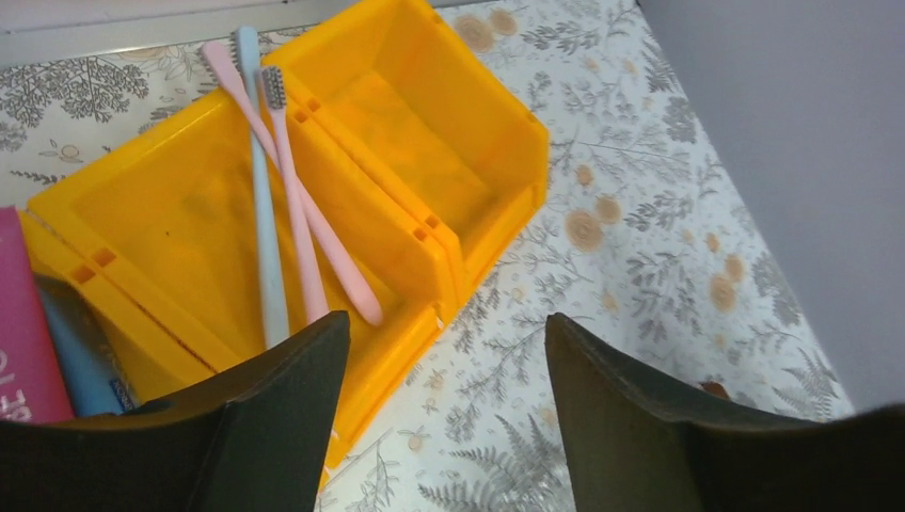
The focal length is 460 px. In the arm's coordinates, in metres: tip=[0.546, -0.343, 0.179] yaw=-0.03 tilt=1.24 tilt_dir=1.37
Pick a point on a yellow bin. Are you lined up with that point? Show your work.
Yellow bin: pixel (419, 143)
Where the gripper would land if lowered straight down: (338, 366)
Error right in the picture ≈ 0.047 m
Error up in the picture ≈ 0.172 m
Picture right, in the arm's axes = (cos(yaw), sin(yaw)) = (cos(-0.03), sin(-0.03)) = (1.000, -0.030)
Picture up, in the arm's axes = (-sin(yaw), cos(yaw)) = (0.030, 1.000)
Move = error right × picture right + error up × picture up = 0.047 × (1.000, -0.030) + 0.172 × (0.030, 1.000) = (0.052, 0.171) m
Goal = tip + move = (0.546, -0.343) + (0.052, 0.171) = (0.598, -0.172) m
Length of the move = √(0.052² + 0.171²) = 0.179 m
Lined up (within 0.02 m)? 0.179 ≥ 0.02, so no
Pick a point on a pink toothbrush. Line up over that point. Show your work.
Pink toothbrush: pixel (215, 52)
Where the gripper would land if lowered straight down: (338, 366)
Error right in the picture ≈ -0.090 m
Error up in the picture ≈ 0.129 m
Picture right, in the arm's axes = (cos(yaw), sin(yaw)) = (cos(-0.03), sin(-0.03)) = (1.000, -0.030)
Picture up, in the arm's axes = (-sin(yaw), cos(yaw)) = (0.030, 1.000)
Move = error right × picture right + error up × picture up = -0.090 × (1.000, -0.030) + 0.129 × (0.030, 1.000) = (-0.086, 0.132) m
Goal = tip + move = (0.546, -0.343) + (-0.086, 0.132) = (0.460, -0.211) m
Length of the move = √((-0.086)² + 0.132²) = 0.158 m
Lined up already (within 0.02 m)? 0.158 ≥ 0.02, so no
